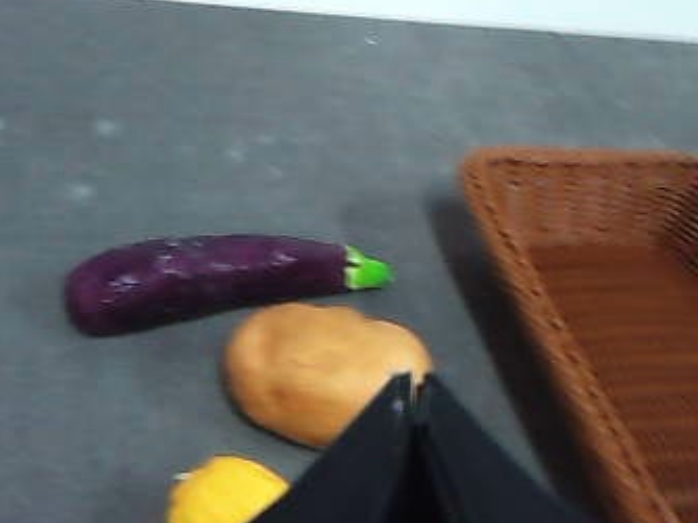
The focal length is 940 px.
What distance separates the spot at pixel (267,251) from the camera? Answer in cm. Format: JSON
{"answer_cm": 49.1}
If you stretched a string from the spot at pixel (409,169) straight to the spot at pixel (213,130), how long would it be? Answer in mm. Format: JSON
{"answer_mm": 134}
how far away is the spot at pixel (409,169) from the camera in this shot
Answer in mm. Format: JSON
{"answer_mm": 642}
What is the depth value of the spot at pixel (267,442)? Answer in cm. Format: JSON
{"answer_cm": 43.7}
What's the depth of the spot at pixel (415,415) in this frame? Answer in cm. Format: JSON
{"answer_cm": 11.6}
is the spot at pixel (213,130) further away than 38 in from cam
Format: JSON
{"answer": false}
